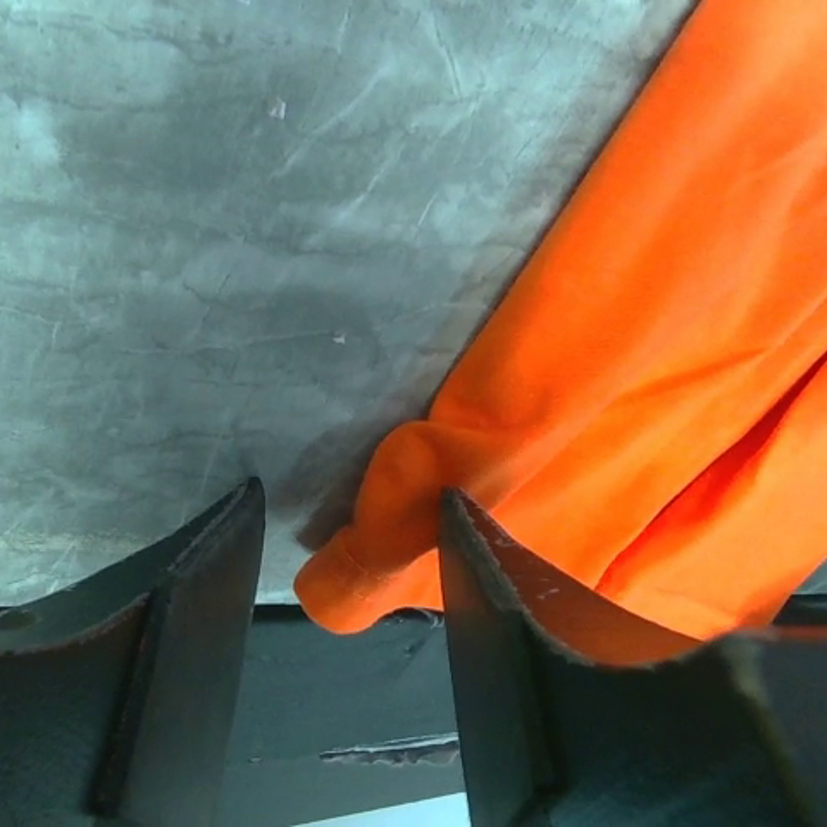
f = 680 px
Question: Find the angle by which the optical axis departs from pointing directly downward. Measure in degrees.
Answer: 45°

